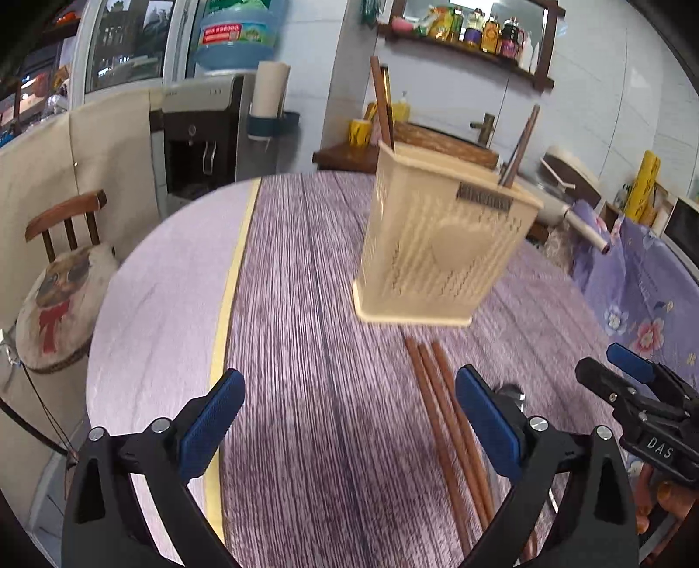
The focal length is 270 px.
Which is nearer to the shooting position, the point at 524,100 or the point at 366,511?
the point at 366,511

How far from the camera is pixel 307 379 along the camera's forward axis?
0.200 metres

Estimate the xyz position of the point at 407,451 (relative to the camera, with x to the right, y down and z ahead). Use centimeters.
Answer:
(4.2, 11.5, 16.7)

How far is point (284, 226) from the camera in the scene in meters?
0.367

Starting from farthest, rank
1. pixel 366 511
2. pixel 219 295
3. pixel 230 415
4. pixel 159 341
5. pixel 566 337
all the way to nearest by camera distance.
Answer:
pixel 566 337
pixel 219 295
pixel 159 341
pixel 366 511
pixel 230 415

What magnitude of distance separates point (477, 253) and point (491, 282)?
0.046 metres

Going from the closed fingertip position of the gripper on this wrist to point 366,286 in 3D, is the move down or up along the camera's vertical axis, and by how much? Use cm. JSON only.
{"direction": "up", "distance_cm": 4.1}

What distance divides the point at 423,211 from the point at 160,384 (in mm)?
241

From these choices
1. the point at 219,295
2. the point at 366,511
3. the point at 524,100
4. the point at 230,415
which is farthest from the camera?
the point at 524,100

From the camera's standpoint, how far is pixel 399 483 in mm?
148

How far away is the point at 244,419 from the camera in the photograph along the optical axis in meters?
0.165

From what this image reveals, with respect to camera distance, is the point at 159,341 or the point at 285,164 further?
the point at 285,164

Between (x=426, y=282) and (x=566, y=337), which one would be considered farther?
(x=566, y=337)

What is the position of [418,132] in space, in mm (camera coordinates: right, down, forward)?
(204, -481, 677)

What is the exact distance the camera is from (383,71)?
0.165m

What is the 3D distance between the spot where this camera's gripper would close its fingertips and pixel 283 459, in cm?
9.0

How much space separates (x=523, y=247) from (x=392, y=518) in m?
0.570

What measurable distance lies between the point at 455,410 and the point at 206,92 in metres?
0.853

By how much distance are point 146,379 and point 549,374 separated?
405 millimetres

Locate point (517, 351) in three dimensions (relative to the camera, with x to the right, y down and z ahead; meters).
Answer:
(0.192, 0.067, 0.260)

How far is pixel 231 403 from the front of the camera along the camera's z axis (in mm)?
92

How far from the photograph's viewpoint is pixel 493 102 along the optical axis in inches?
31.46

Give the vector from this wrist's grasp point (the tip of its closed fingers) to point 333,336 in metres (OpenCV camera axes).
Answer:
(-0.015, 0.003, 0.107)

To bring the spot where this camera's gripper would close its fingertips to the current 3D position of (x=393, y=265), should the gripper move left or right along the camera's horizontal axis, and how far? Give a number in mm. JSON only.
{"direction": "right", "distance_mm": 35}

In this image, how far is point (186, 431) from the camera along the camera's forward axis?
0.061m

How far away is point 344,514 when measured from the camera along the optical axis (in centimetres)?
12.7

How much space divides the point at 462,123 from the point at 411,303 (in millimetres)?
1082
